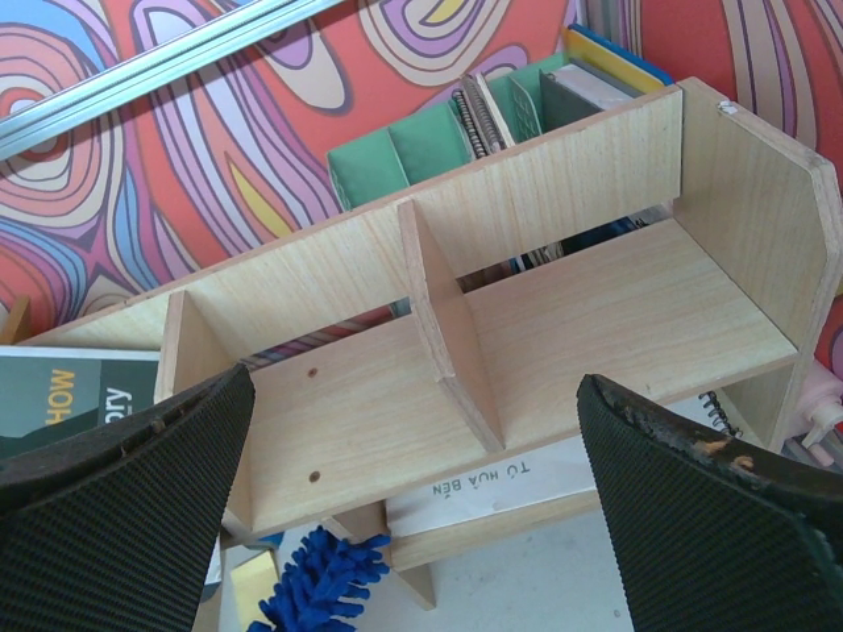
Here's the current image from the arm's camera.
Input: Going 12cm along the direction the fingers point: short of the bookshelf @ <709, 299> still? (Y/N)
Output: Y
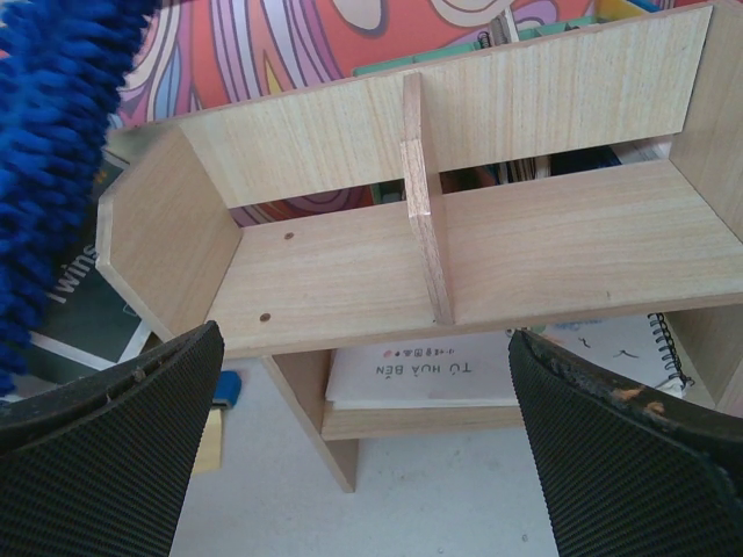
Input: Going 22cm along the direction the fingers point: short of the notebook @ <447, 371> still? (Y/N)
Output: N
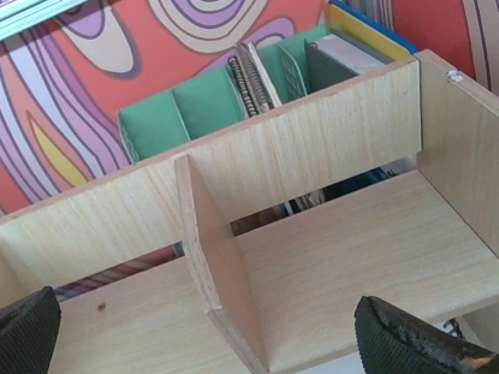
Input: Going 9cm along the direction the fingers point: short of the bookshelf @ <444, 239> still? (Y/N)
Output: Y
